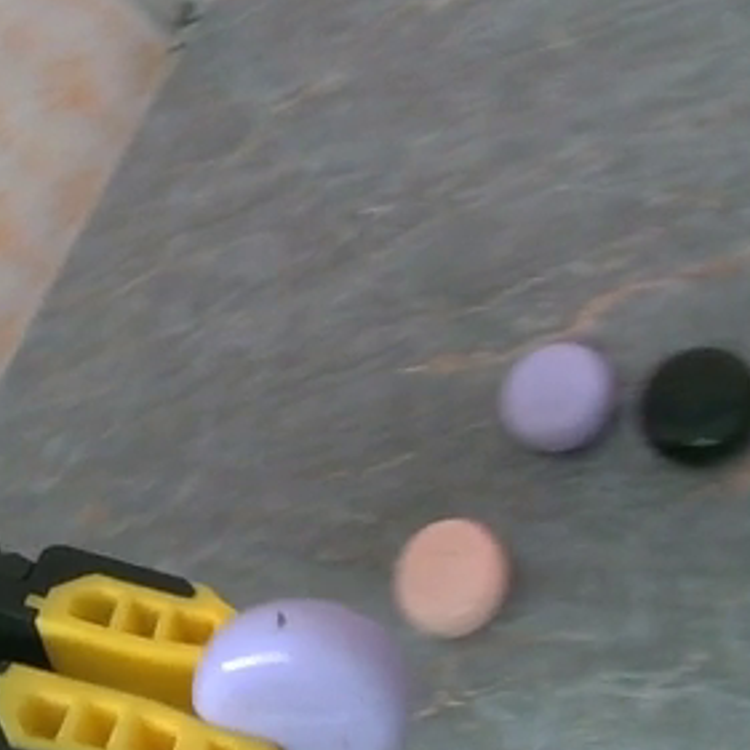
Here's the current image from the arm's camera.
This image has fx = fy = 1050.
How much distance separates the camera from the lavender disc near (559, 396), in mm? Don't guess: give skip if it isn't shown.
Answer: 443
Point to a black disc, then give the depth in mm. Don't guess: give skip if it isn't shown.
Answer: (700, 404), 403 millimeters
